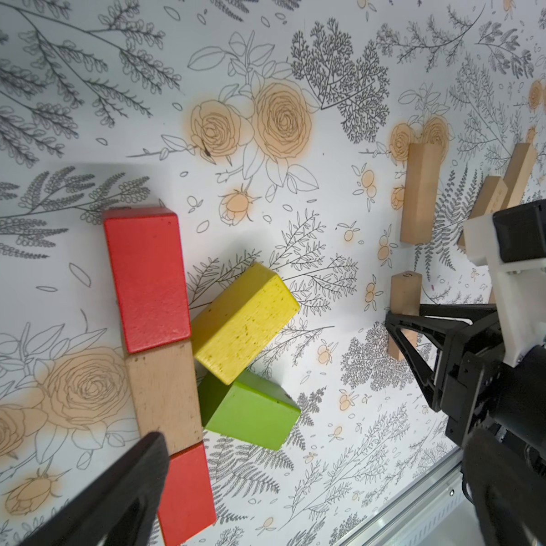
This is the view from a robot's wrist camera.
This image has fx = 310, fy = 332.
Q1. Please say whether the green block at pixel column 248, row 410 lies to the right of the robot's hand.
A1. no

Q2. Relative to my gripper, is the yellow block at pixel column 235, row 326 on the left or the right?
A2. left

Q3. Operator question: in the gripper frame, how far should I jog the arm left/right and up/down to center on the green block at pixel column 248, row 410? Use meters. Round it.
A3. left: 0.04; down: 0.06

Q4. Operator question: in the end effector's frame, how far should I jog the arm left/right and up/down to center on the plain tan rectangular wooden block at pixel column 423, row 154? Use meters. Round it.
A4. right: 0.09; up: 0.06

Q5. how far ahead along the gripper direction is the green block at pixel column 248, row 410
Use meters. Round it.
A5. 0.07

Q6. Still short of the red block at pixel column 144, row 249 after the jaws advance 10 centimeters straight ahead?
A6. no

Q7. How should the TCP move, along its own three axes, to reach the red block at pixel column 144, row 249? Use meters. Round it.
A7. left: 0.07; up: 0.04; forward: 0.06

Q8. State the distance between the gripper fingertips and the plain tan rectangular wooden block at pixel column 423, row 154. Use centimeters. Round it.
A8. 21

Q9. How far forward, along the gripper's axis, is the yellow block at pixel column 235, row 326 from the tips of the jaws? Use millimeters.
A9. 72

